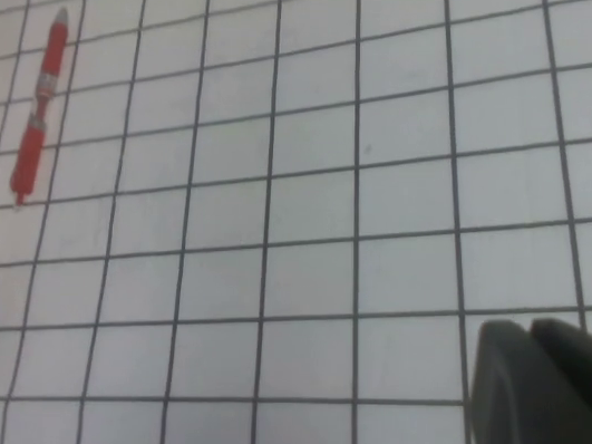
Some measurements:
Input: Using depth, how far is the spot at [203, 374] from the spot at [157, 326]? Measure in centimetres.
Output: 3.9
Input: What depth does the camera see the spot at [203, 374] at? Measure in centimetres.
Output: 33.9
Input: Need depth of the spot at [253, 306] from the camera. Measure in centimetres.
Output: 34.5
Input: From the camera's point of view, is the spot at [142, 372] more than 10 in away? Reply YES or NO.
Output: YES.
